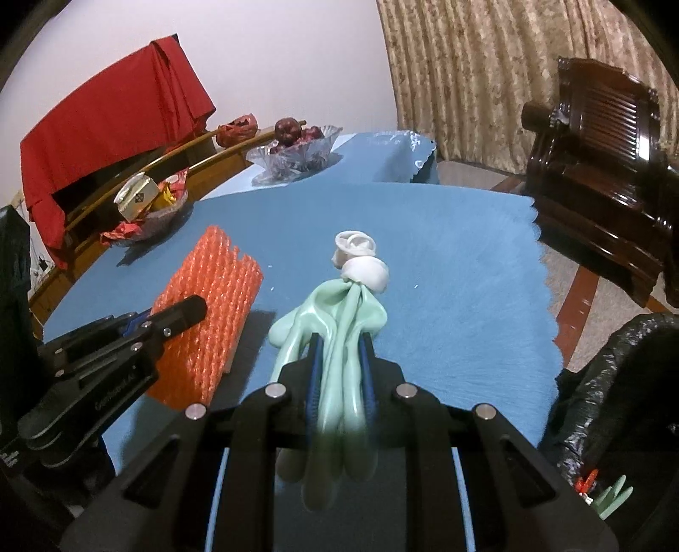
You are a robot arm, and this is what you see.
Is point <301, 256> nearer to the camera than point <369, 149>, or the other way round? point <301, 256>
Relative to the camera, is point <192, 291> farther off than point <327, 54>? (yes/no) No.
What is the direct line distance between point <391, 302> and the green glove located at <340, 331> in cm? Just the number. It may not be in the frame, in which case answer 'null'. 12.9
